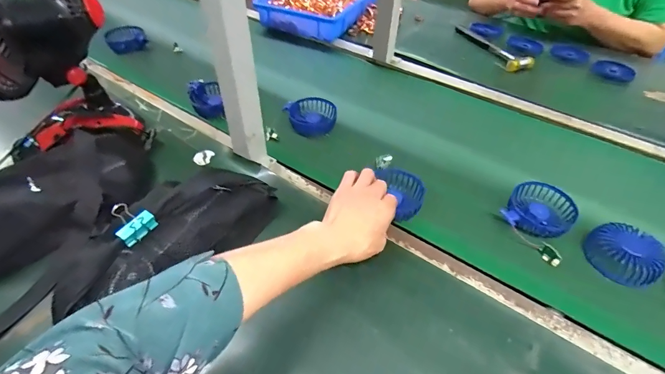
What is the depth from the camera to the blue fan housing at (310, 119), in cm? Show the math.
Edge pixels: (283, 110), (337, 110)
Actual size across the line of sight: about 9.8 cm
Apparent size = 337 - 283 = 54 px
Focal length: about 360 px
Distance from the camera = focal length * actual size / apparent size = 360 * 9.8 / 54 = 65.3 cm
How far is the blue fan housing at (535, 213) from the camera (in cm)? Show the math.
Edge pixels: (511, 193), (571, 227)
Actual size across the line of sight: about 9.9 cm
Apparent size = sqrt((571 - 511)^2 + (227 - 193)^2) = 69 px
Distance from the camera = focal length * actual size / apparent size = 360 * 9.9 / 69 = 51.7 cm
